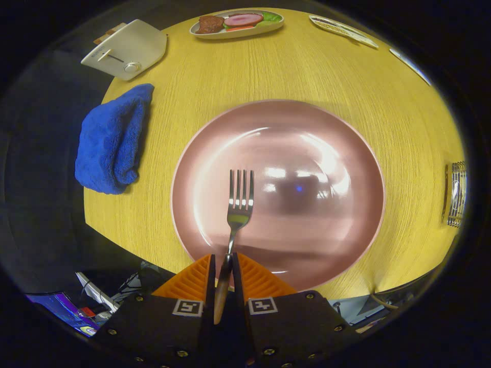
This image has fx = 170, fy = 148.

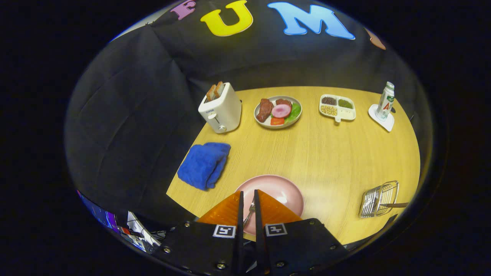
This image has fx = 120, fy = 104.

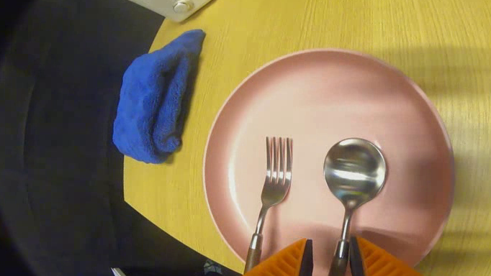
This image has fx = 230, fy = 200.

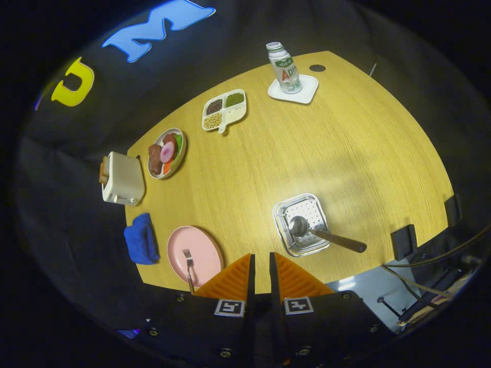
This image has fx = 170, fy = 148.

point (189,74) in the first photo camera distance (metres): 0.194
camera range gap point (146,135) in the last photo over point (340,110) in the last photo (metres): 0.348
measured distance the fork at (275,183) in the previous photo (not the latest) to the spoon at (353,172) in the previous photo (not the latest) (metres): 0.066
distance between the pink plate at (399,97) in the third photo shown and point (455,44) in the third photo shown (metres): 0.077
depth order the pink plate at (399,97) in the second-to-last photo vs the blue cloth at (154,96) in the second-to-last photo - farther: blue cloth
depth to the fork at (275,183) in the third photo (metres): 0.183
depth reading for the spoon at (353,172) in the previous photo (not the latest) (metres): 0.139
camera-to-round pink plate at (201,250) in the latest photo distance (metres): 0.394
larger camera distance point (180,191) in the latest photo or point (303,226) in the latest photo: point (180,191) in the latest photo
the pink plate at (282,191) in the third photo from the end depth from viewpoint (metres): 0.289
